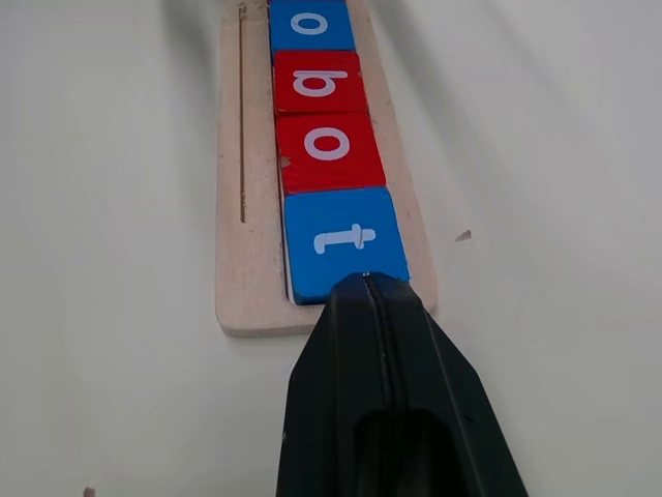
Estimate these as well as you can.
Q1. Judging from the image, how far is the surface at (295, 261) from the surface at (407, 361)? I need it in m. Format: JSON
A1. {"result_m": 0.050}

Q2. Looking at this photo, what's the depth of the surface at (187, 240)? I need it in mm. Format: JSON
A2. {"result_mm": 121}

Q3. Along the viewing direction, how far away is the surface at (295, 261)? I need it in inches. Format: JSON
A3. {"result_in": 4.2}

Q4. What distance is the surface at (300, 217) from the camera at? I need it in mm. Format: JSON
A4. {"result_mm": 112}

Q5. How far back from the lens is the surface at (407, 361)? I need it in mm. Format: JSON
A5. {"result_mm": 63}

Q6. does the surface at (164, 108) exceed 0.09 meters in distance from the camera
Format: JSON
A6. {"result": true}

